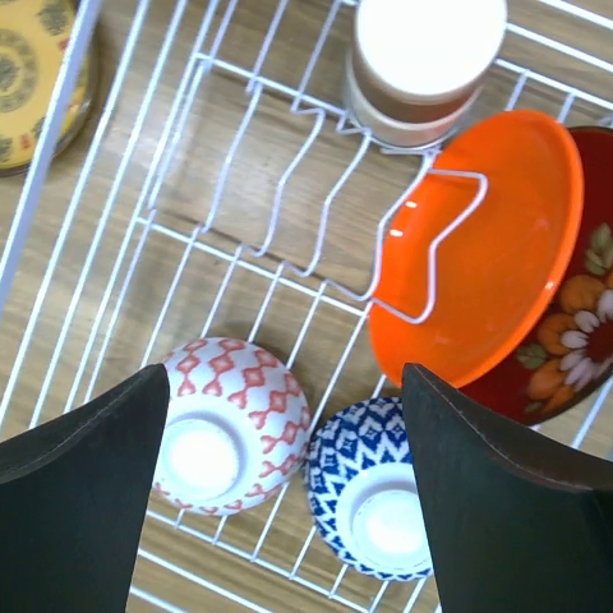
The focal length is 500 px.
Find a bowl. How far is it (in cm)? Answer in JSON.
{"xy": [239, 418], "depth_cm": 28.1}
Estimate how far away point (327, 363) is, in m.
0.35
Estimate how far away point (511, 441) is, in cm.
8.6
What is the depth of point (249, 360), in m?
0.30
